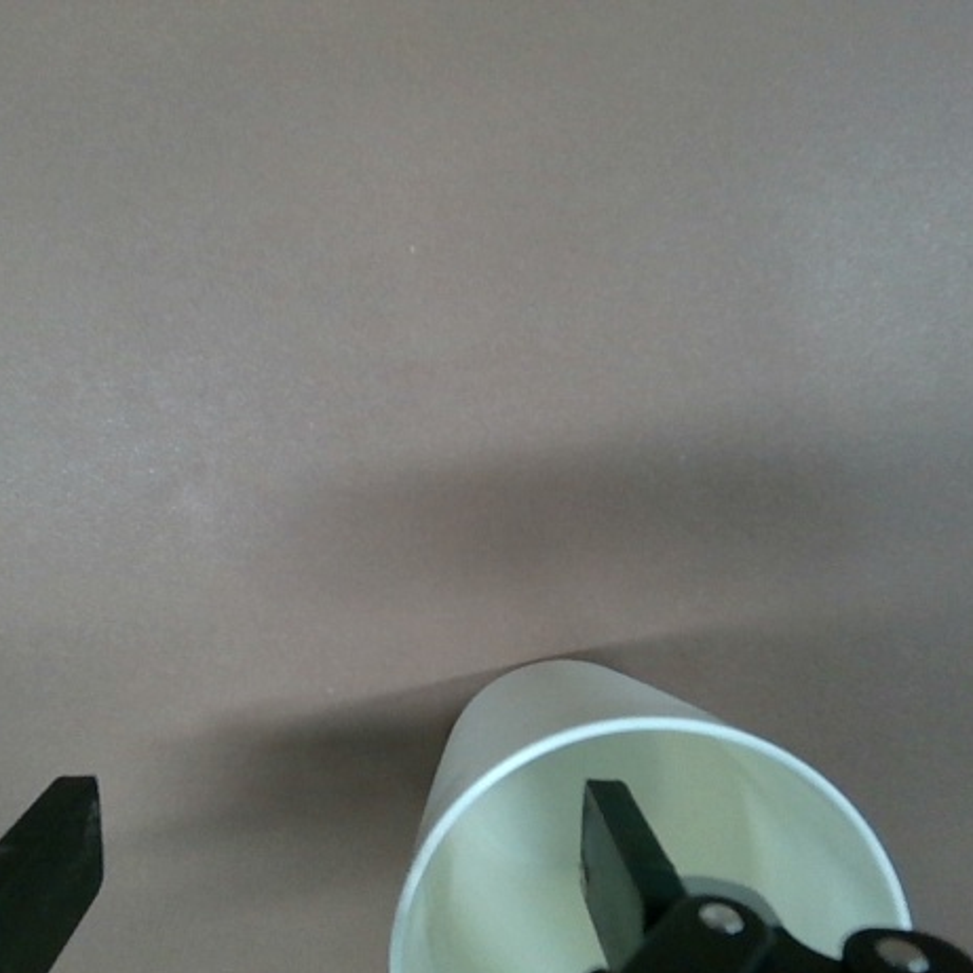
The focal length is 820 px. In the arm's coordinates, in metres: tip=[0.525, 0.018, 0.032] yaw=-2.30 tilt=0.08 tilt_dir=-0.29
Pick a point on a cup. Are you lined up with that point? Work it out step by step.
Cup: pixel (492, 933)
Going straight down, the gripper lands at: (357, 762)
Gap right in the image ≈ 0.031 m
Gap up in the image ≈ -0.030 m
Image right, in the arm's axes = (cos(yaw), sin(yaw)) = (cos(-2.30), sin(-2.30)) = (-0.666, -0.746)
Image up, in the arm's axes = (-sin(yaw), cos(yaw)) = (0.746, -0.666)
Move = gap right × image right + gap up × image up = 0.031 × (-0.666, -0.746) + (-0.030) × (0.746, -0.666) = (-0.043, -0.003) m
New position = tip + move = (0.525, 0.018) + (-0.043, -0.003) = (0.482, 0.015) m
Length of the move = √((-0.043)² + (-0.003)²) = 0.043 m
Lined up (within 0.02 m)? 0.043 ≥ 0.02, so no
